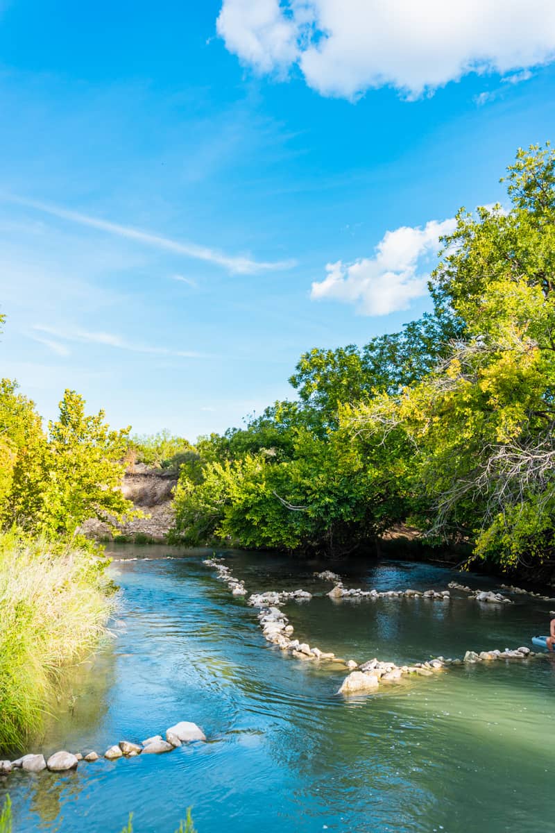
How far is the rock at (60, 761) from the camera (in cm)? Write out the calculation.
Opposite edges: (46, 762), (78, 760)
Physical size ≈ 37.5 cm
Size in pixels = √((78 − 46)² + (762 − 760)²) = 32 px
Focal length ≈ 560 px
Distance from the camera = focal length × physical size ÷ size in pixels = 560 × 37.5 ÷ 32 = 656.2 cm
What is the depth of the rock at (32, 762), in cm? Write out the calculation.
Opposite edges: (21, 763), (46, 763)
Physical size ≈ 29.5 cm
Size in pixels = 46 − 21 = 25 px
Distance from the camera = focal length × physical size ÷ size in pixels = 560 × 29.5 ÷ 25 = 660.8 cm
